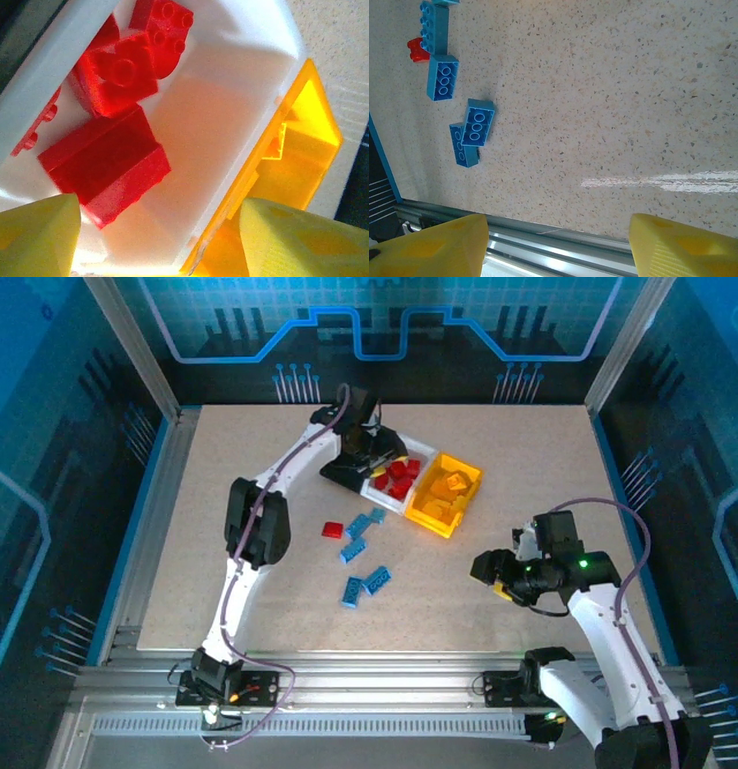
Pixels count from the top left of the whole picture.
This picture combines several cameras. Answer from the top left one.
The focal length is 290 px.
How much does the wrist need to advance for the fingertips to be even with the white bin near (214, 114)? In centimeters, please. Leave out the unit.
8.7

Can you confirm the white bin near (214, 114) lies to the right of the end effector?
yes

